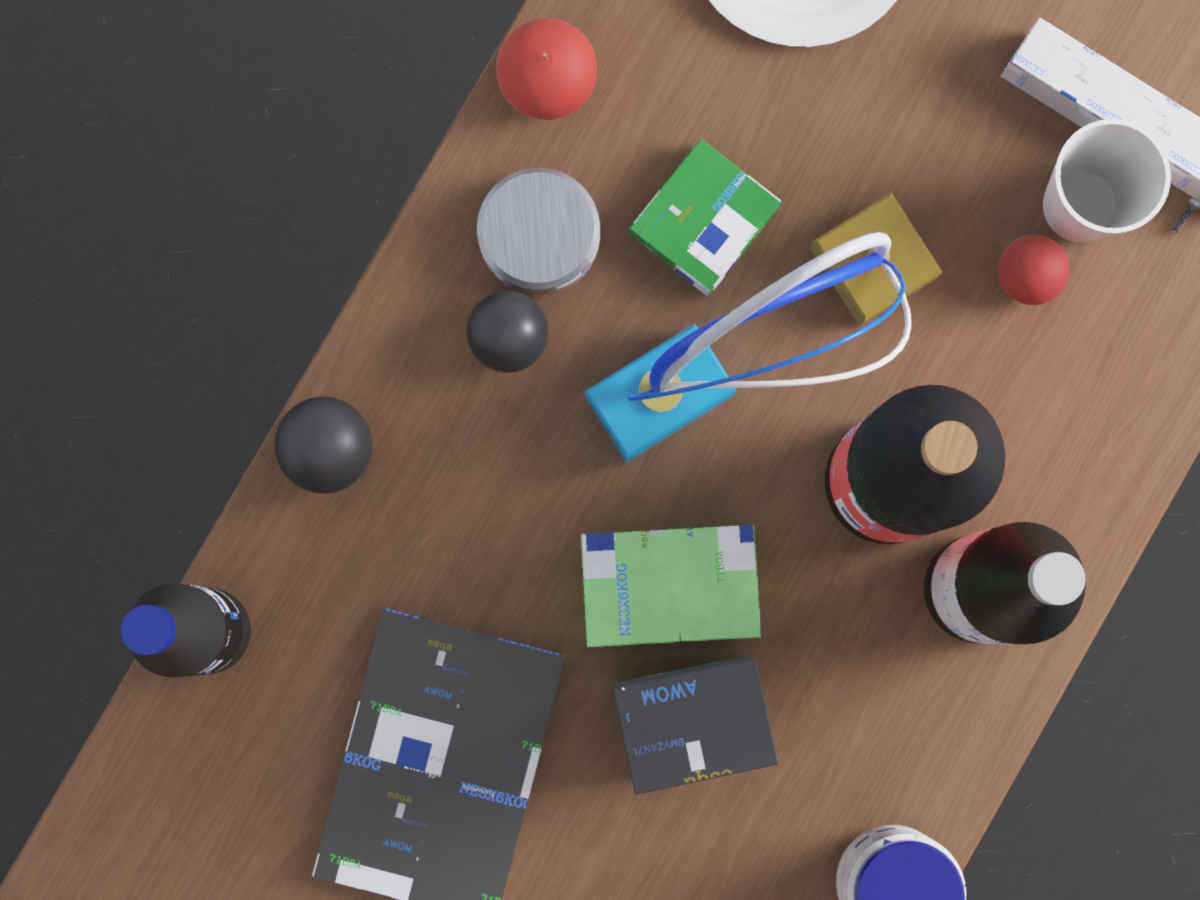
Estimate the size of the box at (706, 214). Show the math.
Real size ≈ 8.3 cm
Opposite edges: (667, 264), (741, 170)
Size in pixels = √((741 − 667)² + (264 − 170)²) = 120 px
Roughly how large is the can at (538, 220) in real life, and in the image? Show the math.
Real size ≈ 8.7 cm
Opposite edges: (538, 168), (538, 294)
Size in pixels = 294 − 168 = 126 px
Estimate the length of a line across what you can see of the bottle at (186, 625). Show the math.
Real size ≈ 5.8 cm
Opposite edges: (186, 584), (186, 675)
Size in pixels = 675 − 584 = 91 px
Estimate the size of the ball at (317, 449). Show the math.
Real size ≈ 6.6 cm
Opposite edges: (289, 479), (357, 410)
Size in pixels = √((357 − 289)² + (479 − 410)²) = 97 px
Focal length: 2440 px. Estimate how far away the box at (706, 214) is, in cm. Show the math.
Distance from the camera = focal length × real size ÷ size in pixels = 2440 × 8.3 ÷ 120 = 168.8 cm
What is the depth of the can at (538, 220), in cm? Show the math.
Distance from the camera = focal length × real size ÷ size in pixels = 2440 × 8.7 ÷ 126 = 168.5 cm
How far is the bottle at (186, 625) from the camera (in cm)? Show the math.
Distance from the camera = focal length × real size ÷ size in pixels = 2440 × 5.8 ÷ 91 = 155.5 cm
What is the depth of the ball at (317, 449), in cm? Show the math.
Distance from the camera = focal length × real size ÷ size in pixels = 2440 × 6.6 ÷ 97 = 166.0 cm
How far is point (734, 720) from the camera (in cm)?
153.6
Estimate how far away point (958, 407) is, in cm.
145.0
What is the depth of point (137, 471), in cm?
244.8
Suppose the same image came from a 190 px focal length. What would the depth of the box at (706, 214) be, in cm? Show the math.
Distance from the camera = focal length × real size ÷ size in pixels = 190 × 8.3 ÷ 120 = 13.1 cm
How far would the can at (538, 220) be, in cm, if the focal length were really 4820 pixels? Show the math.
Distance from the camera = focal length × real size ÷ size in pixels = 4820 × 8.7 ÷ 126 = 332.8 cm
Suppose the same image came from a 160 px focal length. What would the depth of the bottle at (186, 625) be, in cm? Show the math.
Distance from the camera = focal length × real size ÷ size in pixels = 160 × 5.8 ÷ 91 = 10.2 cm
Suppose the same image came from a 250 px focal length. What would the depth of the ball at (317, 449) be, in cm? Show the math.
Distance from the camera = focal length × real size ÷ size in pixels = 250 × 6.6 ÷ 97 = 17.0 cm
